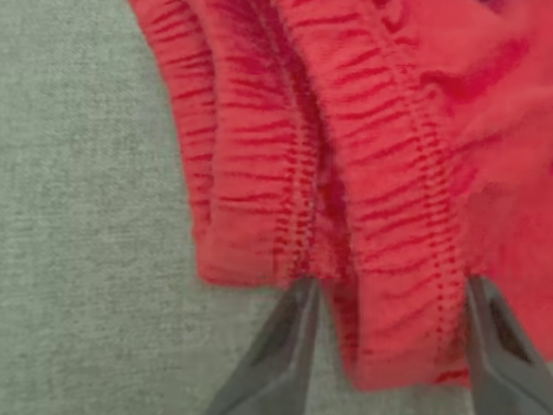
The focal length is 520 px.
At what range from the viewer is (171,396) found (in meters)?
0.100

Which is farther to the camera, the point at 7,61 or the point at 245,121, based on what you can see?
the point at 7,61

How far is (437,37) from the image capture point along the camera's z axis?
0.101 metres

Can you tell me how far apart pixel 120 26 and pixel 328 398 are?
0.106m

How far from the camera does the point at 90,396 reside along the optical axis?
10.1 cm

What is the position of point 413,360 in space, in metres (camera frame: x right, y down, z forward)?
(0.025, 0.029, 0.093)

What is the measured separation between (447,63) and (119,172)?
7.3 cm

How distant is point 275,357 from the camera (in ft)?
0.266

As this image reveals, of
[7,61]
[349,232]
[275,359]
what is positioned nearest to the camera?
[275,359]

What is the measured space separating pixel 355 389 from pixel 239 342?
2.5 centimetres

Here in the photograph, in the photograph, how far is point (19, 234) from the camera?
0.116 m

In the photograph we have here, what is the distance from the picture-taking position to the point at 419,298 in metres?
0.091

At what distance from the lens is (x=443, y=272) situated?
0.091m

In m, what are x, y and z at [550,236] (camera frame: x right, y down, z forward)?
(0.059, 0.006, 0.103)

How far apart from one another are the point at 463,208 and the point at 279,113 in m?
0.039

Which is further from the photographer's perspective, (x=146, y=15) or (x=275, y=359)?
(x=146, y=15)

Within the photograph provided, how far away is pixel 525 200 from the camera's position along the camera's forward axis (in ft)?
0.345

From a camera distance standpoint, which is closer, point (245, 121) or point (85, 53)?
point (245, 121)

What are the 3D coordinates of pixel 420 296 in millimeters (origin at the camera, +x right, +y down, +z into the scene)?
(26, 16, 91)

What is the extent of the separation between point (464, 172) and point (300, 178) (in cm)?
3.2

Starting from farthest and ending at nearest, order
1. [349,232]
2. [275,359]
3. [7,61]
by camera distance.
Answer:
[7,61] → [349,232] → [275,359]

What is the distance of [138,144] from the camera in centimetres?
12.5

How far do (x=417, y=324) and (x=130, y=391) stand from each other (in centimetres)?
5.4
